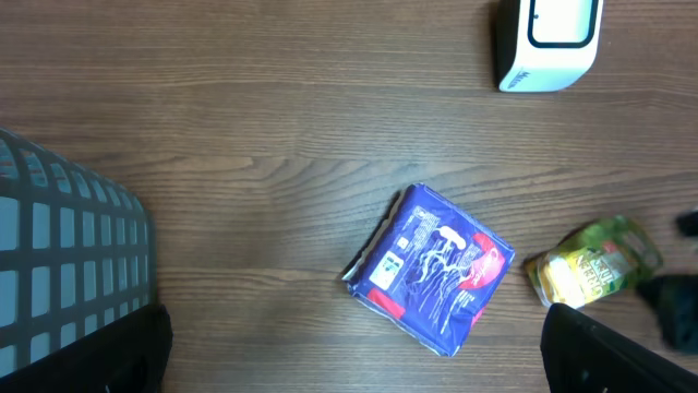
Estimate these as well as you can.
Check: the grey basket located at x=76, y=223 lies to the left of the end effector?
Yes
Along the approach direction, how far must the gripper still advance to reach the grey basket? Roughly is fine.
13 cm
How far does the purple packet sit from the gripper fingertips? Roughly is fine.
26 cm
